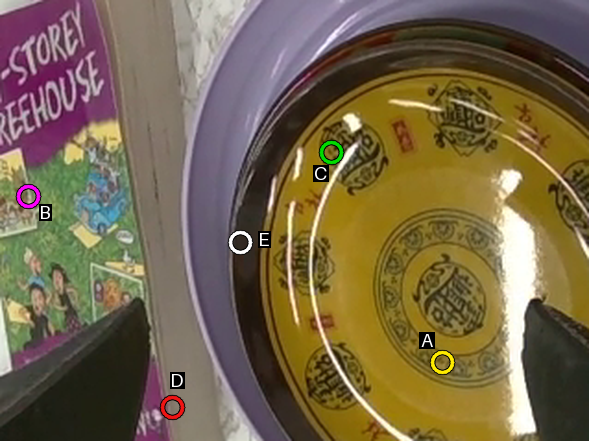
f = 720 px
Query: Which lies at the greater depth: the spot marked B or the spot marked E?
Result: spot marked B
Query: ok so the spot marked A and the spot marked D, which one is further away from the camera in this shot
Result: spot marked D
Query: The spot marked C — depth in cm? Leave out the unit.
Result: 23.0
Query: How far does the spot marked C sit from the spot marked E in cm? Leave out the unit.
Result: 4.9
